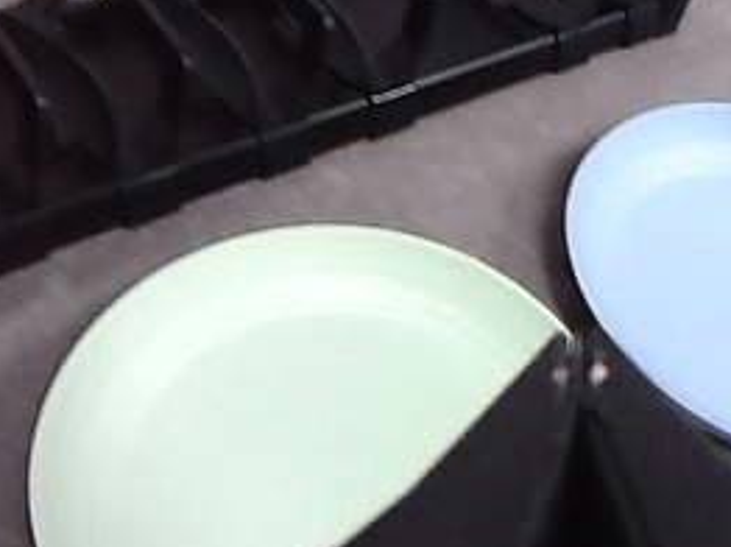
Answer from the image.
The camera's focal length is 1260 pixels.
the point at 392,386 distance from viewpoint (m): 0.50
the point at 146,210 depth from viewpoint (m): 0.53
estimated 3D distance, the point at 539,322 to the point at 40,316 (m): 0.18
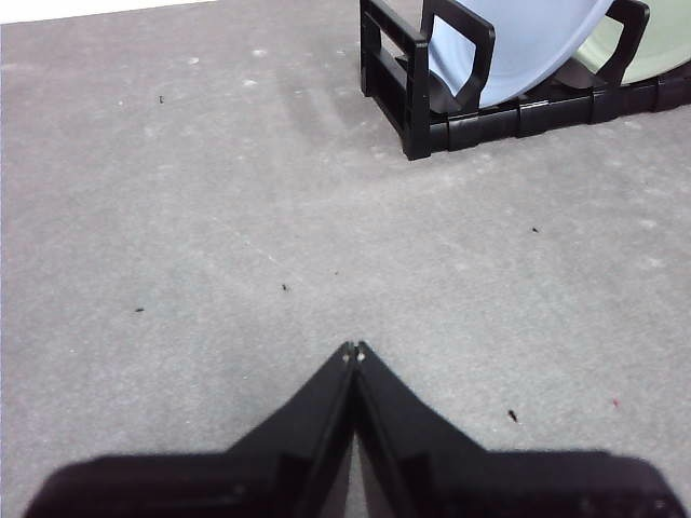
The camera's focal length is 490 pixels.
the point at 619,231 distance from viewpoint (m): 0.28
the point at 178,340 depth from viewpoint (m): 0.23
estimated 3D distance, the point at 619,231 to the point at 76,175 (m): 0.35
